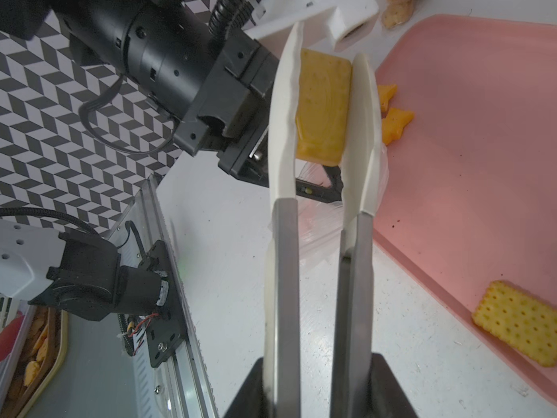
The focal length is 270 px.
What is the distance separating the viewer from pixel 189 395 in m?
0.309

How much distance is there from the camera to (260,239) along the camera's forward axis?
1.099 ft

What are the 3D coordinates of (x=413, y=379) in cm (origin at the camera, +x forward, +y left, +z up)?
(18.5, -9.9, -11.7)

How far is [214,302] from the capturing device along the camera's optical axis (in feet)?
1.120

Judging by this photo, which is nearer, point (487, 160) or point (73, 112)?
point (487, 160)

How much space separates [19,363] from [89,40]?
2.197 ft

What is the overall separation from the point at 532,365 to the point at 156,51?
0.942 feet

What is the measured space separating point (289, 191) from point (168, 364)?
1.187ft

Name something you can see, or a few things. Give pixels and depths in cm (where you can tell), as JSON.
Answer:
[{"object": "bag", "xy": [398, 0], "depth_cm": 32.3}, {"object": "rectangular yellow cookie", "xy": [323, 107]}]

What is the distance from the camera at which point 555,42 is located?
0.695ft

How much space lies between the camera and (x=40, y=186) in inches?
22.12

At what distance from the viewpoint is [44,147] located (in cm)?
53.2

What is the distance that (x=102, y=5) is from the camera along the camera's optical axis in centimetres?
16.8

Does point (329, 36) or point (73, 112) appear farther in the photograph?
point (73, 112)

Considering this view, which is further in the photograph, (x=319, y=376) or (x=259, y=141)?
(x=319, y=376)

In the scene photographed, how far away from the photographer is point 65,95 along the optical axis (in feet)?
1.652

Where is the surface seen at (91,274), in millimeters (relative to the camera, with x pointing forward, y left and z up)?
(335, 223, -74)

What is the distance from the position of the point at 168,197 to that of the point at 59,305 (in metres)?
0.238
